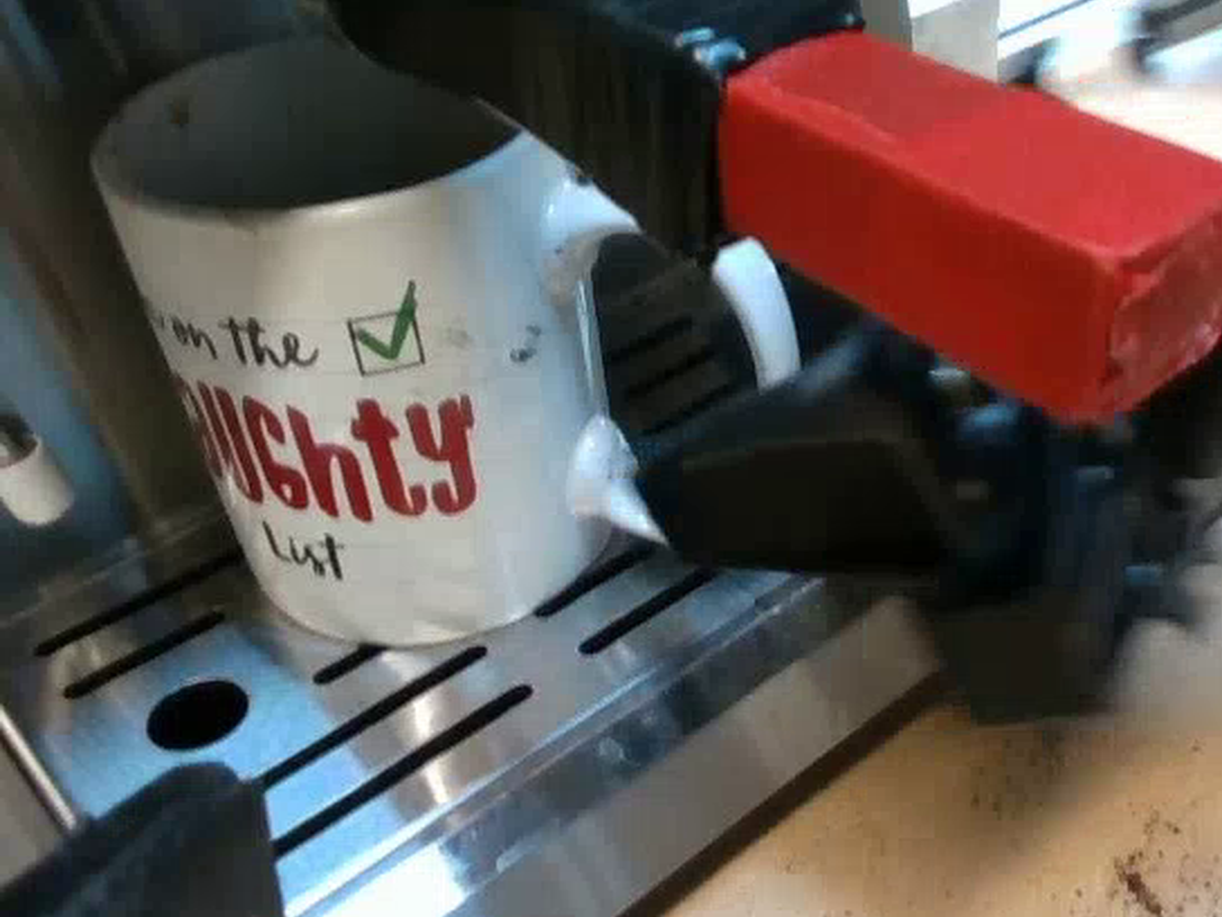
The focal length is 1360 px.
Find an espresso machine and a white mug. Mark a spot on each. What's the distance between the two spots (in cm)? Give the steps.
Espresso machine: pixel (416, 852), depth ≈ 23.4 cm
White mug: pixel (362, 257), depth ≈ 21.7 cm
Difference across the image ≈ 9.8 cm
Depth difference = 23.4 - 21.7 = 1.7 cm
Total distance = √(difference across the image² + depth difference²) = √(9.8² + 1.7²) = 9.9 cm
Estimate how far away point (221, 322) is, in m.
0.23
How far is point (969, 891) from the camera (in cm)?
28.3
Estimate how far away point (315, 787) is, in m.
0.25
